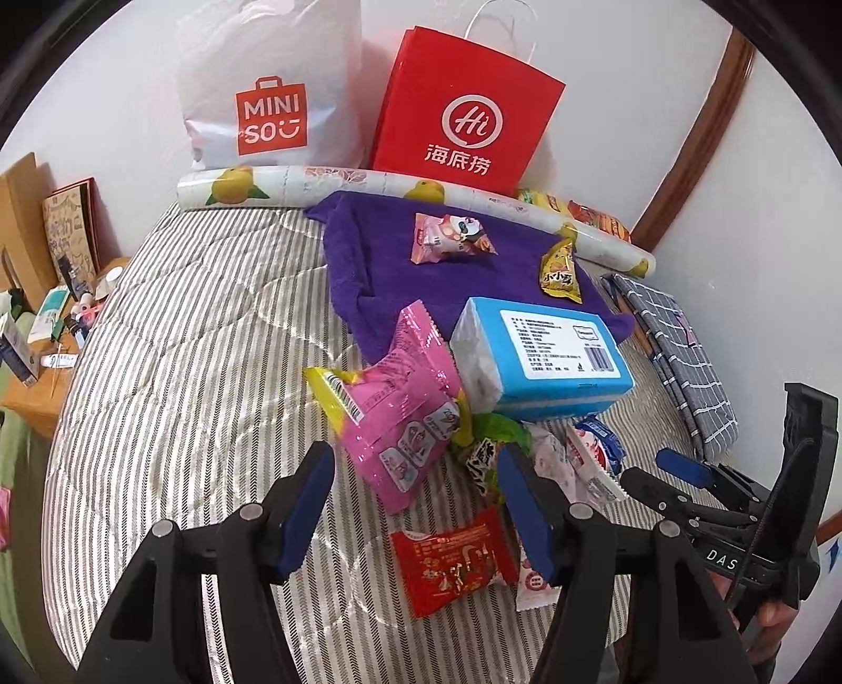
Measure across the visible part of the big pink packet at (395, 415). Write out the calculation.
Actual size ≈ 9.0 cm
Endpoints: (346, 452), (456, 370)
Size in the image = √((456 − 346)² + (452 − 370)²) = 137 px
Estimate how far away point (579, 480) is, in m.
0.20
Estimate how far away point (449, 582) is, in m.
0.15
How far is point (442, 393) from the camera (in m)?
0.19
